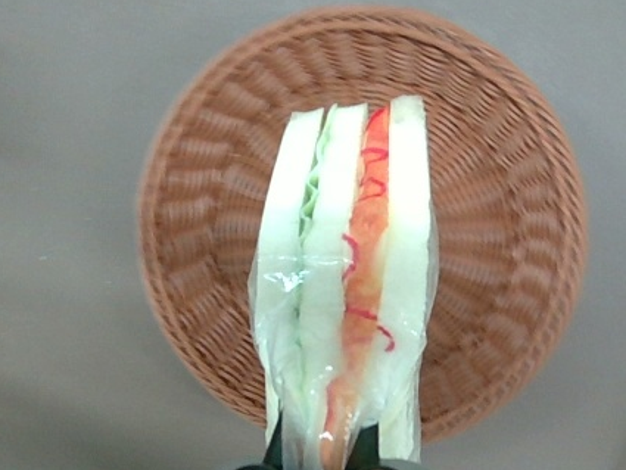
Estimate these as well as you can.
Q: how far away is the basket located at (489, 153) from the camera in this shot
If it isn't there, say n/a.
A: It's 39.2 cm away.
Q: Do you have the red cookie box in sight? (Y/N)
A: N
Q: how far behind the spot at pixel (572, 97), depth-wise, is the spot at pixel (61, 290)?
A: It's 7.3 cm deeper.
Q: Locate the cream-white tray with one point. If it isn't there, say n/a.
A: n/a
